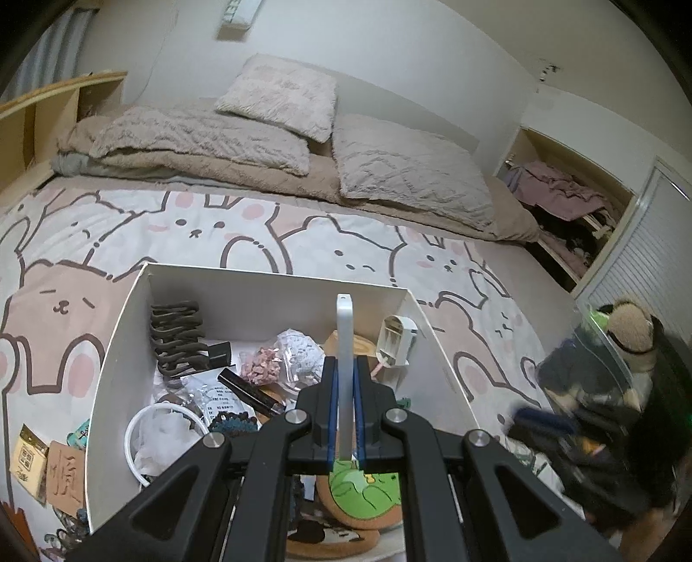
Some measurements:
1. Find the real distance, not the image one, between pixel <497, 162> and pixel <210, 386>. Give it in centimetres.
168.6 cm.
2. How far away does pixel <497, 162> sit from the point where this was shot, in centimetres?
122.5 cm.
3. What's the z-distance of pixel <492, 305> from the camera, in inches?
24.0 in.
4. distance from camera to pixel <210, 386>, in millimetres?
235 mm.
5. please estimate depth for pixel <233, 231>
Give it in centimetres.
48.4 cm.
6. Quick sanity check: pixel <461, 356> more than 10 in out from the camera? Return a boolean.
True
